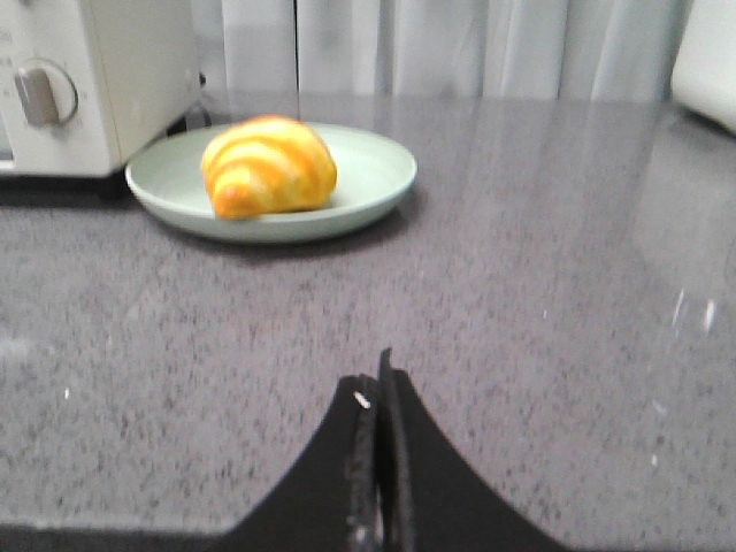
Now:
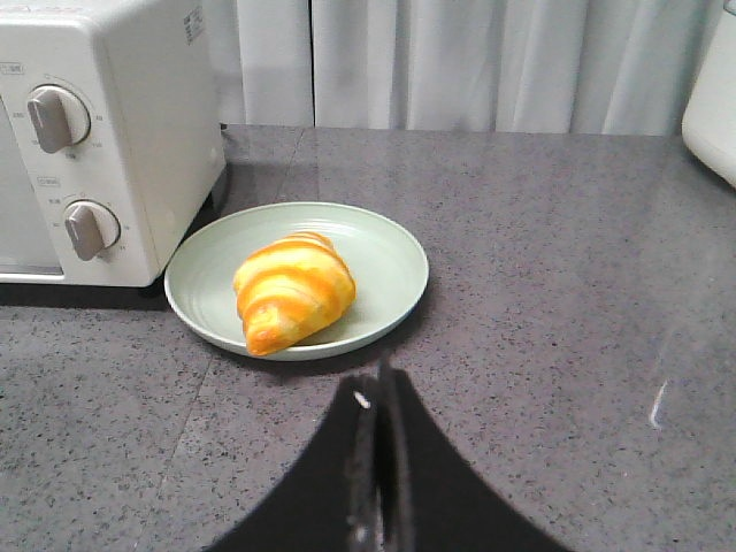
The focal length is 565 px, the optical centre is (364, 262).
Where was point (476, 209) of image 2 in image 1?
[466, 146]
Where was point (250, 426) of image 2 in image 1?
[215, 296]
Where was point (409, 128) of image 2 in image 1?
[396, 91]
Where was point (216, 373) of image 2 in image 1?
[180, 256]
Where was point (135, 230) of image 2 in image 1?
[93, 100]
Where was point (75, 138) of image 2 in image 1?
out of view
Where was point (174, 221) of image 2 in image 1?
[140, 114]
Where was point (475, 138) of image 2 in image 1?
[463, 100]
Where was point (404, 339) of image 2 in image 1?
[390, 234]
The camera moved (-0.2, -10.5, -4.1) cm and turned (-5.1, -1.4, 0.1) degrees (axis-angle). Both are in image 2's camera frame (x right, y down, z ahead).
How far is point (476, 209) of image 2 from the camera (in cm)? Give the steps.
Same point in image 1: (466, 146)
Lens distortion: small
Corrected for the turn = (466, 146) rotated by (5.1, 1.4, -0.1) degrees = (483, 92)
Shift in y = 92 − 209 = -117 px
Pixels from centre = 92 − 262 = -170 px
Depth = (focal length × move down − pixels from centre × move ahead) / shift = (565 × (-10.5) − (-170) × (-4.1)) / (-117) = (-5932.5 − 697) / (-117) = -6629.5 / (-117) = 56.7 cm
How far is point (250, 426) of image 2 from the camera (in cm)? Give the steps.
Same point in image 1: (215, 296)
Lens distortion: small
Corrected for the turn = (215, 296) rotated by (5.1, 1.4, -0.1) degrees = (230, 246)
Shift in y = 246 − 426 = -180 px
Pixels from centre = 246 − 262 = -16 px
Depth = (focal length × move down − pixels from centre × move ahead) / shift = (565 × (-10.5) − (-16) × (-4.1)) / (-180) = (-5932.5 − 65.6) / (-180) = -5998.1 / (-180) = 33.3 cm
